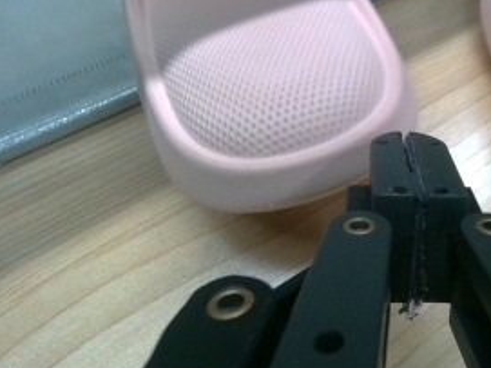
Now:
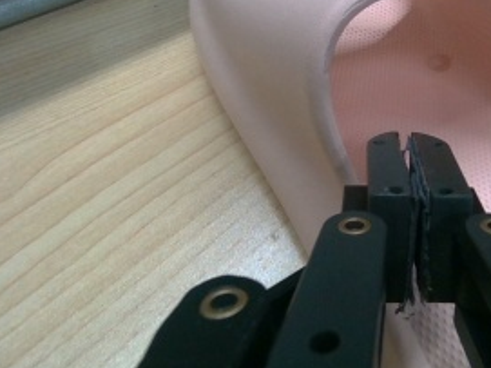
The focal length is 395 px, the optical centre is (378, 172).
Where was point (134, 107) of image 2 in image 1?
[434, 98]
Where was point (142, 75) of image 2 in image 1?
[433, 69]
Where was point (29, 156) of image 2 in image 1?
hidden
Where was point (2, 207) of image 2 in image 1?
hidden
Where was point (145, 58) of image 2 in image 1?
[433, 55]
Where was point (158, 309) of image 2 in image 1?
hidden
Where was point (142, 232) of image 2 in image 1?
hidden
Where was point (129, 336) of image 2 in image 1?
hidden
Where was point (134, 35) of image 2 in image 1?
[420, 33]
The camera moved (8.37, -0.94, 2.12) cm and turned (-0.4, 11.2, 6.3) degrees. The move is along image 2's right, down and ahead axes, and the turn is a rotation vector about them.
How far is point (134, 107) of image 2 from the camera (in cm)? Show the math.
Match in image 1: (434, 98)
Lens distortion: small
With the camera's turn undone = (434, 98) rotated by (0.4, -11.2, -6.3) degrees = (348, 94)
Shift in x = 348 − 134 = 214 px
Pixels from centre = 348 − 378 = -30 px
Depth = (focal length × move right − pixels from centre × move ahead) / shift = (395 × 8.37 − (-30) × 2.12) / 214 = (3306.15 − (-63.6)) / 214 = 3369.75 / 214 = 15.7 cm
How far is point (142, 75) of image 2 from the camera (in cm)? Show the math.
Match in image 1: (433, 69)
Lens distortion: small
With the camera's turn undone = (433, 69) rotated by (0.4, -11.2, -6.3) degrees = (344, 65)
Shift in x = 344 − 142 = 202 px
Pixels from centre = 344 − 378 = -34 px
Depth = (focal length × move right − pixels from centre × move ahead) / shift = (395 × 8.37 − (-34) × 2.12) / 202 = (3306.15 − (-72.08)) / 202 = 3378.23 / 202 = 16.7 cm
